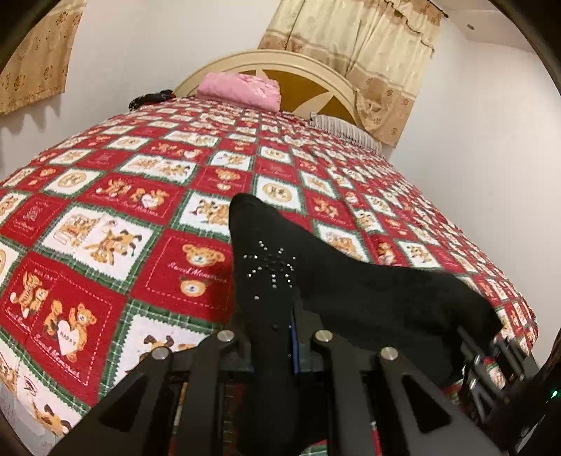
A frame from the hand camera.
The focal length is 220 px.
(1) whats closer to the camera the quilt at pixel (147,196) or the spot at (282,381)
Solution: spot at (282,381)
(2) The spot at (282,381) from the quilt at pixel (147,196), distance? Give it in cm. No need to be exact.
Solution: 27
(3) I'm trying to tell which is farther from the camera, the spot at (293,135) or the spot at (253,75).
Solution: spot at (253,75)
